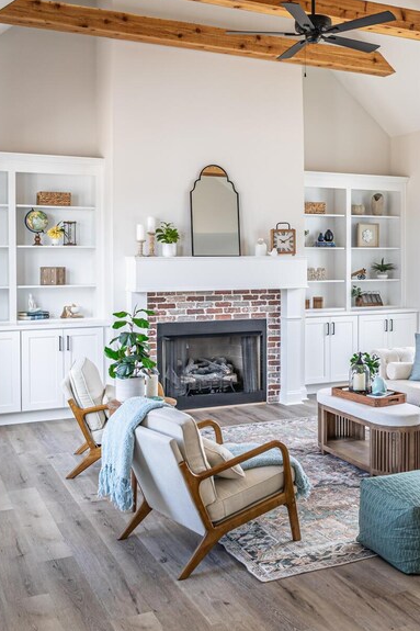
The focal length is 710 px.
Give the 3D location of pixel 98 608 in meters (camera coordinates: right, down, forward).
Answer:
(-0.50, 1.33, 3.43)

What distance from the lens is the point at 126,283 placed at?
7.06 metres

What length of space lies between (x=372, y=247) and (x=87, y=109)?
3.82 m

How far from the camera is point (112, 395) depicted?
19.5 ft

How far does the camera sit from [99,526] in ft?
14.5

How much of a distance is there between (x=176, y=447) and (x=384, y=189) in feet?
20.1

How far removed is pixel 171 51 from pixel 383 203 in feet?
11.0

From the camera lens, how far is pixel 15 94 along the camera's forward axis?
7.15 metres

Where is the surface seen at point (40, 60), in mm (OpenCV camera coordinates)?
(-1719, -2582, 7231)

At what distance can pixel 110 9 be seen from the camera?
6.69 metres

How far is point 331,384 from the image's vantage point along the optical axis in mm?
8361

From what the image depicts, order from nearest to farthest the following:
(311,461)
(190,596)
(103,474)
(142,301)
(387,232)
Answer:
(190,596), (103,474), (311,461), (142,301), (387,232)

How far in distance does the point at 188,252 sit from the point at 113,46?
7.02 ft

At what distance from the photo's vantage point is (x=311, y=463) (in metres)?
5.53

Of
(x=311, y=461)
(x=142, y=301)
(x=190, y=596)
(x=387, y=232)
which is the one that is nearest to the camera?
(x=190, y=596)

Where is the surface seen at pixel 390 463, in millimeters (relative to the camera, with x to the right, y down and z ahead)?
(1264, 1028, 4984)

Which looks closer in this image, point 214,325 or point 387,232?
point 214,325

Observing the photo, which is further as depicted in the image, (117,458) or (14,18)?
(14,18)

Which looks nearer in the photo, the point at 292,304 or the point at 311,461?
the point at 311,461

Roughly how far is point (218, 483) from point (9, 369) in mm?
3678

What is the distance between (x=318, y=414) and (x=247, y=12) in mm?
4356

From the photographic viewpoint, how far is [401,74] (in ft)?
25.5

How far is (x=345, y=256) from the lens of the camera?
857cm
